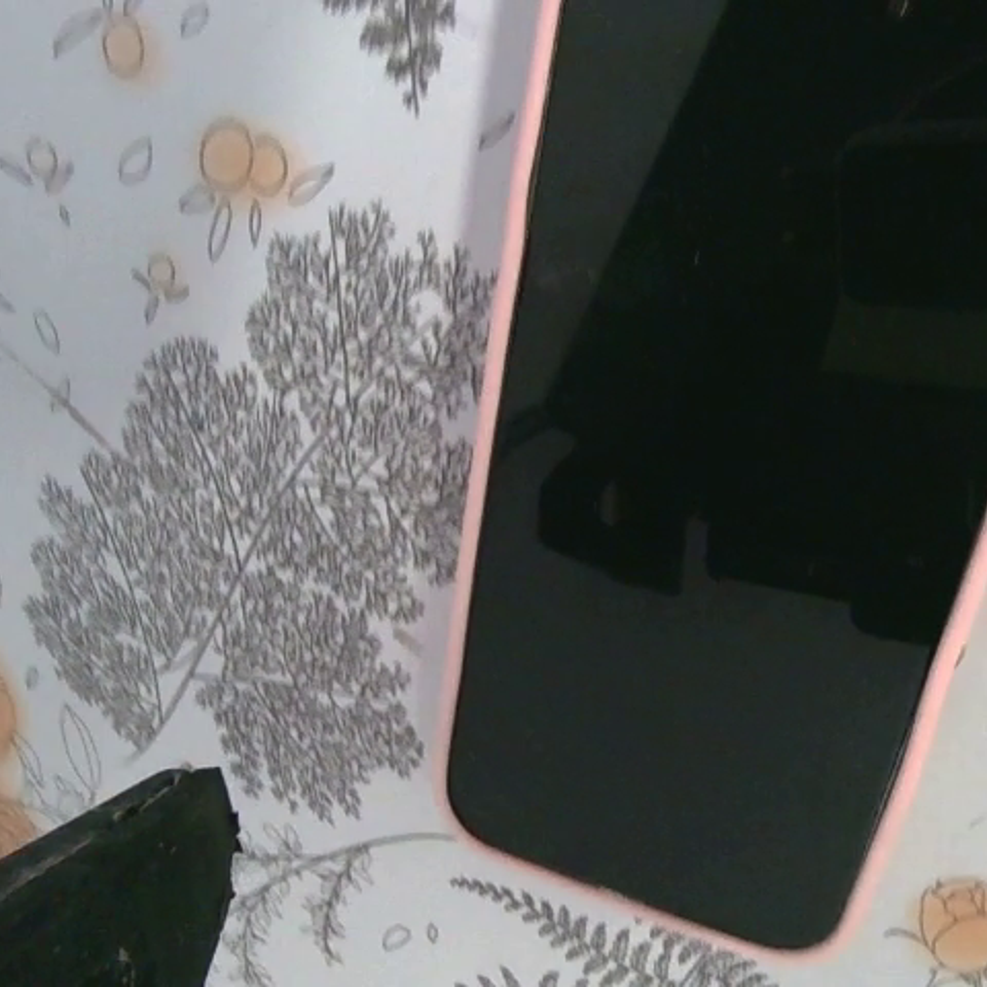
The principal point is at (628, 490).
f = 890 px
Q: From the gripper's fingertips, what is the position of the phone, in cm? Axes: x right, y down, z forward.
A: 2.3, -7.3, 1.9
